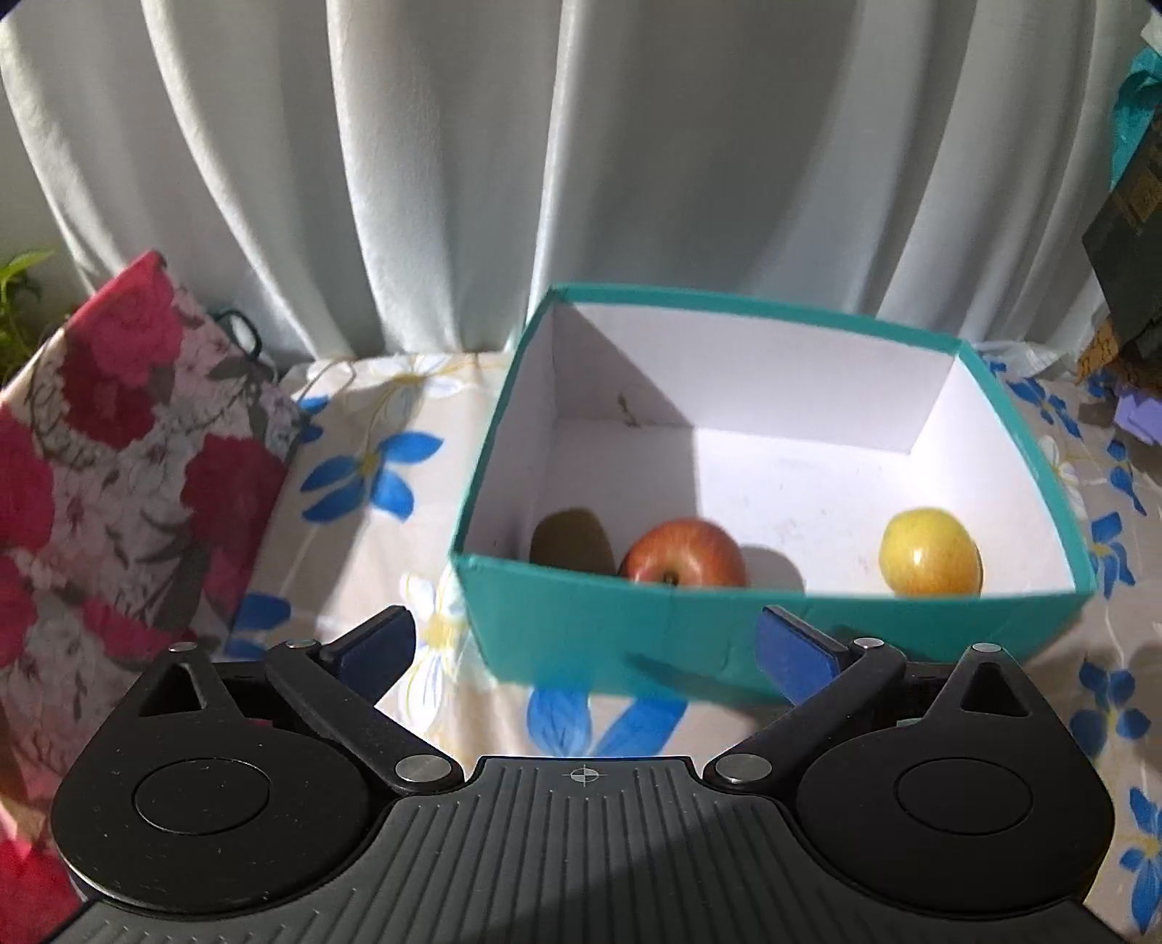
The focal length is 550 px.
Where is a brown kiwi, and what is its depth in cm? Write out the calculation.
Position in the image: (571, 539)
Endpoints: (534, 533), (609, 543)
Apparent span = √((609 − 534)² + (543 − 533)²) = 76 px
Physical span ≈ 4.1 cm
Depth = focal length × physical span ÷ apparent span = 550 × 4.1 ÷ 76 = 29.7 cm
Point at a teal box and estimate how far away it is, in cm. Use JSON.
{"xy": [784, 424], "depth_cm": 37.1}
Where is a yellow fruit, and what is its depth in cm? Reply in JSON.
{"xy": [929, 555], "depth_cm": 25.1}
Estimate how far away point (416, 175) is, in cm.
32.3
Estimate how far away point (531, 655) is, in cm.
22.7
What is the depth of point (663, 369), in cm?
35.4
